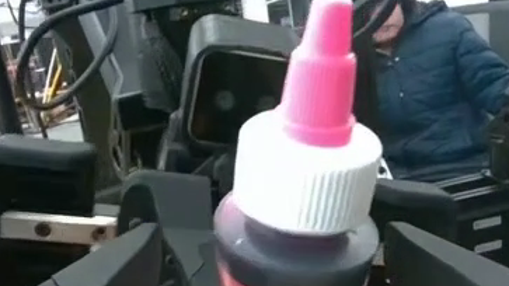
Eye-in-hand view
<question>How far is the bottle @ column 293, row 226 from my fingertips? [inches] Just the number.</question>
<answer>1.1</answer>
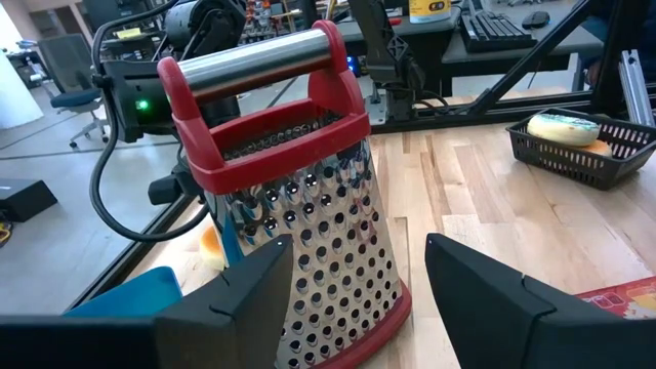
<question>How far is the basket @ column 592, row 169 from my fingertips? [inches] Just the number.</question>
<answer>17.4</answer>
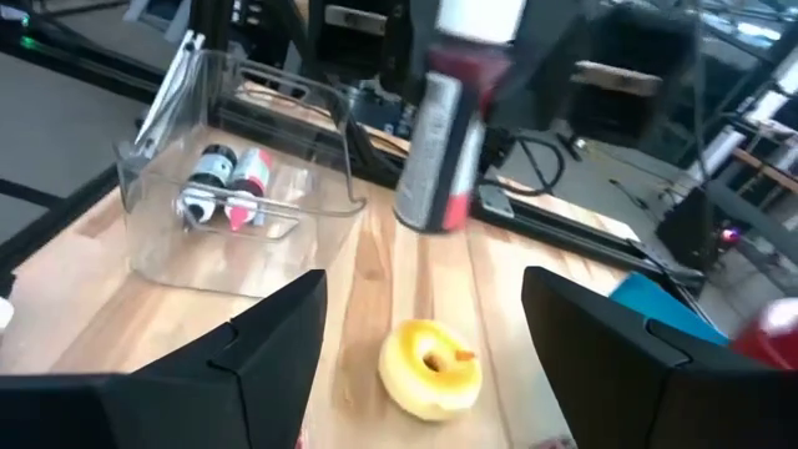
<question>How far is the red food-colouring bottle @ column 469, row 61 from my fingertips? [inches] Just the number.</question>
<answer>3.4</answer>
